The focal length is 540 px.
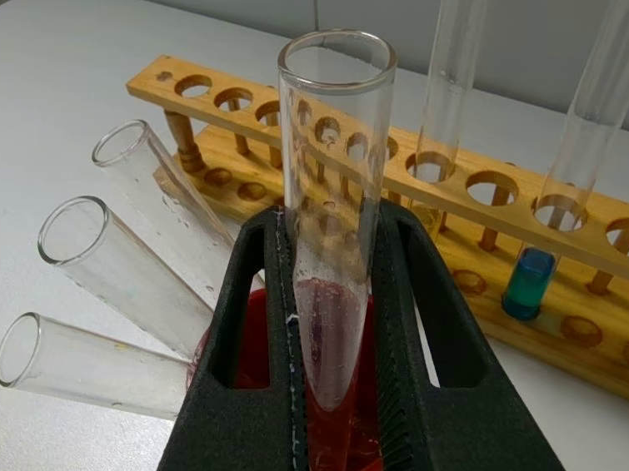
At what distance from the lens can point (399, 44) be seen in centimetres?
46.8

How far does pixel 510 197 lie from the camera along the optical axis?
0.282 metres

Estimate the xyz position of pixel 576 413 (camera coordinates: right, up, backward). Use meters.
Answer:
(0.125, -0.085, -0.264)

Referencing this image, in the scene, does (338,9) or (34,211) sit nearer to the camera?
(34,211)

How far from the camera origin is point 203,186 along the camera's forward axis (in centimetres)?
36.4

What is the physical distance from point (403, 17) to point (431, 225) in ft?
0.771

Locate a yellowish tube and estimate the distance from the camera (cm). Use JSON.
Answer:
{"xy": [452, 65], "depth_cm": 20.4}

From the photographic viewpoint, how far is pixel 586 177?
209 millimetres

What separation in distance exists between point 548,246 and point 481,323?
0.072 metres

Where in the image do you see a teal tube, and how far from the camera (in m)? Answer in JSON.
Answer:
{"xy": [588, 105], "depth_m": 0.184}

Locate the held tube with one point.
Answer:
(335,146)

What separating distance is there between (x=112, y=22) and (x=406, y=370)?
1.921 feet

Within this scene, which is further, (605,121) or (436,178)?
(436,178)

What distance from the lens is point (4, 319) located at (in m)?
0.312

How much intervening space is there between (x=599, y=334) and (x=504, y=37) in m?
0.240

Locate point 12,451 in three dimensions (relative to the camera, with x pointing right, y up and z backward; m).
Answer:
(-0.150, -0.107, -0.257)

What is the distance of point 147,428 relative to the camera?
265mm

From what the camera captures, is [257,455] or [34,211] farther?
[34,211]

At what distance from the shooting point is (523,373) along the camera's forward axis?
0.914ft

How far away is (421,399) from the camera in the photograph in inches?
3.45
